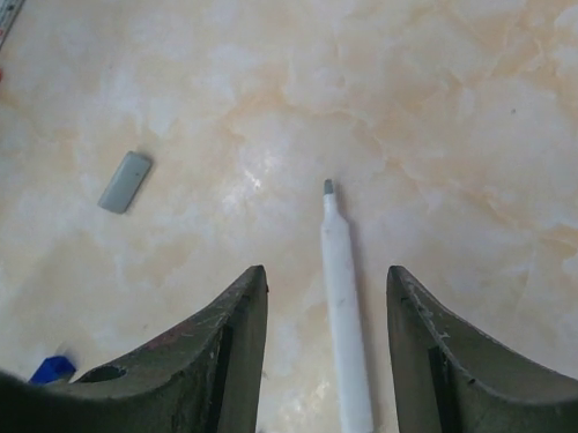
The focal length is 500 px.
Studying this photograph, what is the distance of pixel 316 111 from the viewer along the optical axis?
0.229 metres

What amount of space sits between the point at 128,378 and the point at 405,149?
0.548ft

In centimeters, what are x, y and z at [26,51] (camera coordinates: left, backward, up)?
(14.7, -29.4, 9.3)

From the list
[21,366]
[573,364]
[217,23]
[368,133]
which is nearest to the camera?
[573,364]

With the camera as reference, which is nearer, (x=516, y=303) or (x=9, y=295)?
(x=516, y=303)

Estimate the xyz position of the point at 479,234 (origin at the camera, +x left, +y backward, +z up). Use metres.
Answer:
(-0.078, -0.199, -0.008)

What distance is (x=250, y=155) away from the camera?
9.41 inches

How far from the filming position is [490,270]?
0.643 feet

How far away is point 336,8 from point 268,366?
16.7cm

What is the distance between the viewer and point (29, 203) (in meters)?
0.282

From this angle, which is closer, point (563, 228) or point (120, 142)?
point (563, 228)

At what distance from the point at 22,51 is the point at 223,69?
12.8 cm

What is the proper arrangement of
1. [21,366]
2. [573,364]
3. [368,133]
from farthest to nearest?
[21,366] → [368,133] → [573,364]

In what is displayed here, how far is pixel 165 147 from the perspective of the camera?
0.256 meters

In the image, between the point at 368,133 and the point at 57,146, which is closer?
the point at 368,133

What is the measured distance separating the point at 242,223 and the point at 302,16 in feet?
0.335

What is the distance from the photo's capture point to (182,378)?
2.81 inches

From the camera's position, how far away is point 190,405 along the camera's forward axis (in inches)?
2.64

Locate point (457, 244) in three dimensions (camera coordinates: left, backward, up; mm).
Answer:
(-70, -202, -11)

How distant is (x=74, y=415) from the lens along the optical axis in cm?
4.5

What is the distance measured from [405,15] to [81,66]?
17.4 centimetres

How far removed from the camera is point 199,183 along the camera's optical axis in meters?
0.247

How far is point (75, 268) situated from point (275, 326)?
0.113 m
